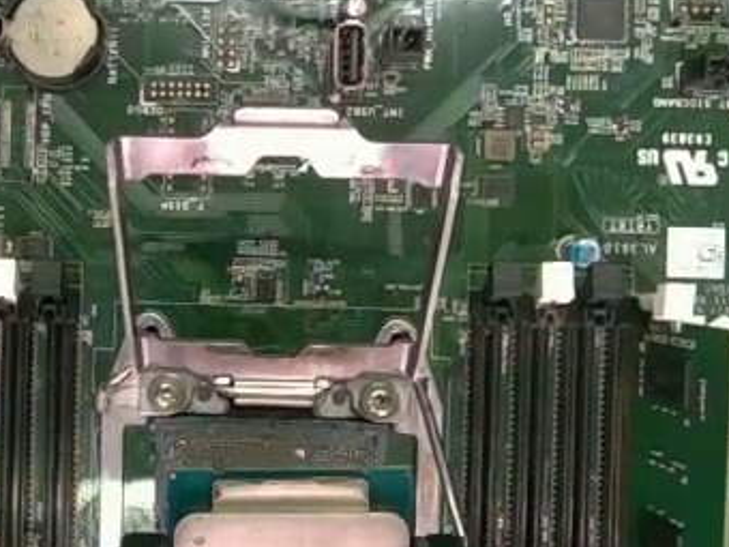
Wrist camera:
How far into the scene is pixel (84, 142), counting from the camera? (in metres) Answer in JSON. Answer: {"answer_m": 0.184}
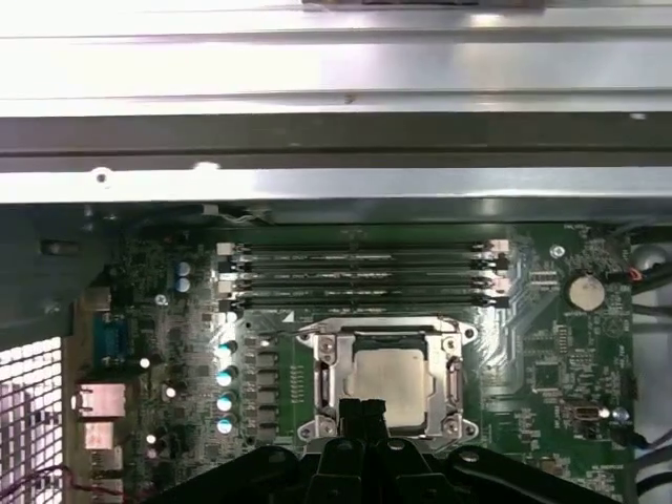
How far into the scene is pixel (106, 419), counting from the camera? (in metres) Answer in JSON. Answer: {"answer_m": 0.210}
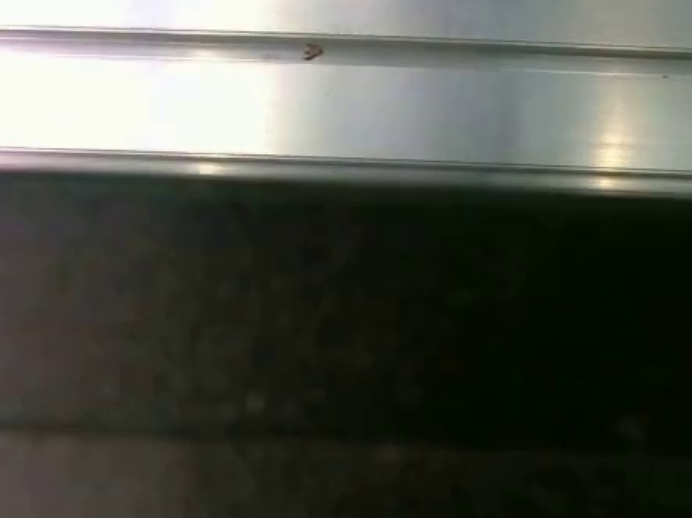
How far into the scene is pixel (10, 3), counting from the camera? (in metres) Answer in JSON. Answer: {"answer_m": 0.206}
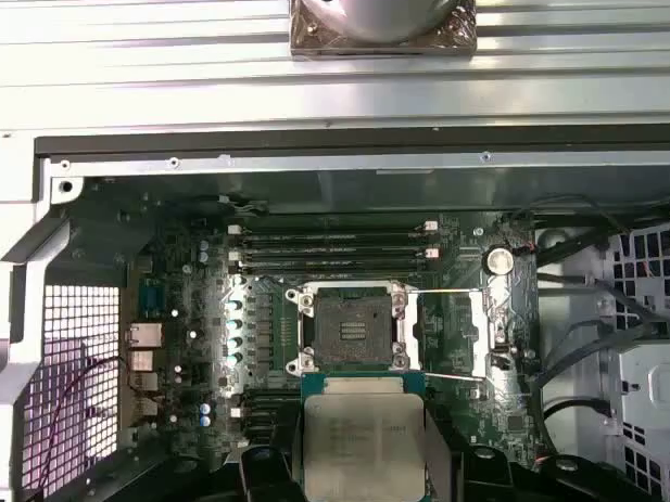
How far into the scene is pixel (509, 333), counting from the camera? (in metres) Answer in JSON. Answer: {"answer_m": 0.327}
